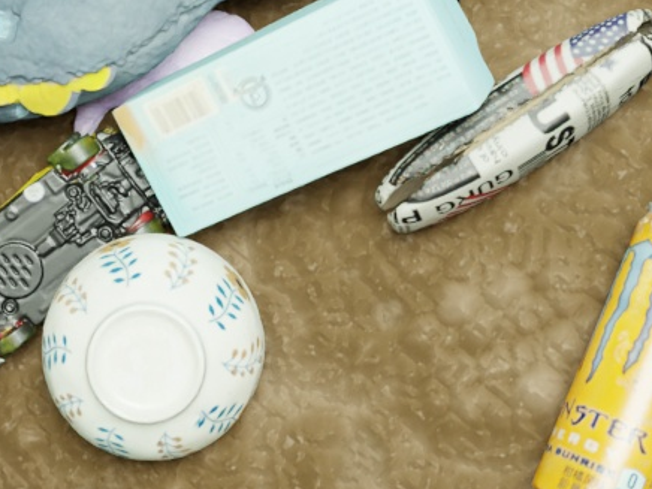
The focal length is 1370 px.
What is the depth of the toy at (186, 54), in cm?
74.7
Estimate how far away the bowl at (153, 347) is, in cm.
67.3
